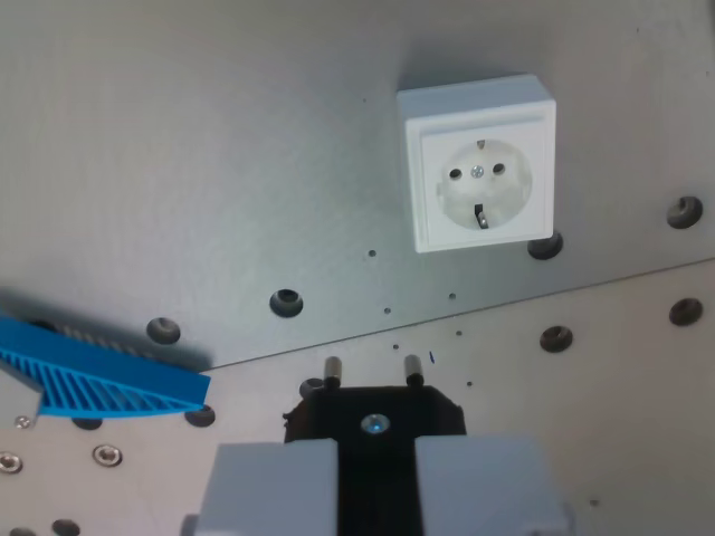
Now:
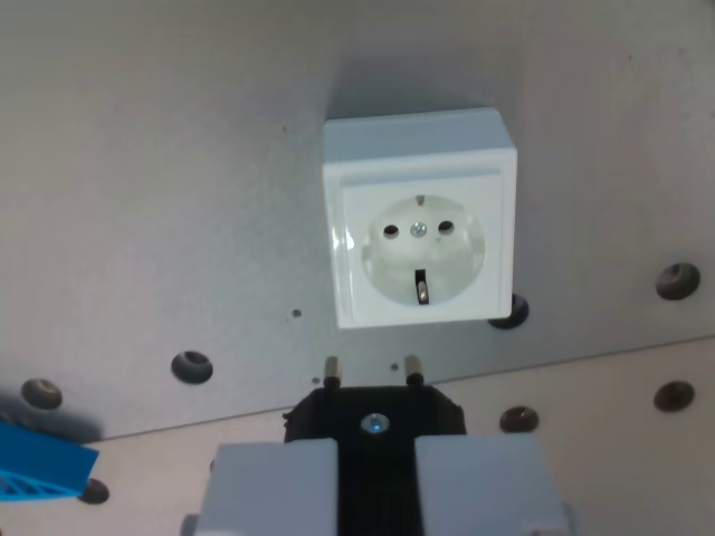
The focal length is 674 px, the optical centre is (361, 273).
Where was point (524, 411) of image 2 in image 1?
[560, 332]
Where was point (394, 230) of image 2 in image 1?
[458, 173]
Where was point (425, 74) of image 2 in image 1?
[475, 49]
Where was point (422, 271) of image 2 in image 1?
[480, 205]
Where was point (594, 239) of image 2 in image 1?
[615, 179]
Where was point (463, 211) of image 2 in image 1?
[512, 154]
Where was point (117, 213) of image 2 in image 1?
[230, 175]
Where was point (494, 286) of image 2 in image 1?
[539, 211]
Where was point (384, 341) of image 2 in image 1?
[444, 274]
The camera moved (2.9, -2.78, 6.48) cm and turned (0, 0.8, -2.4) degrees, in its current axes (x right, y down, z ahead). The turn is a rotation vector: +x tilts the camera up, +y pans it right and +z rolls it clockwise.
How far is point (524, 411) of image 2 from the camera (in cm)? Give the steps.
Match in image 1: (560, 332)
Lens distortion: small
With the camera's turn undone = (560, 332) rotated by (0, -0.8, 2.4) degrees = (547, 340)
Parallax in y = 340 - 411 = -71 px
Pixels from centre = 340 - 273 = 67 px
Depth = (focal length · move down - pixels from centre · move ahead) / parallax = (674 · (-2.78) - 67 · 6.48) / (-71) = (-1873.72 - 434.16) / (-71) = -2307.88 / (-71) = 32.5 cm
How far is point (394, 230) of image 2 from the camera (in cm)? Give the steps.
Match in image 1: (458, 173)
Lens distortion: small
With the camera's turn undone = (458, 173) rotated by (0, -0.8, 2.4) degrees = (453, 177)
Parallax in x = 453 - 394 = 59 px
Pixels from centre = 453 - 361 = 92 px
Depth = (focal length · move right - pixels from centre · move ahead) / parallax = (674 · 2.9 - 92 · 6.48) / 59 = (1954.6 - 596.16) / 59 = 1358.44 / 59 = 23.0 cm
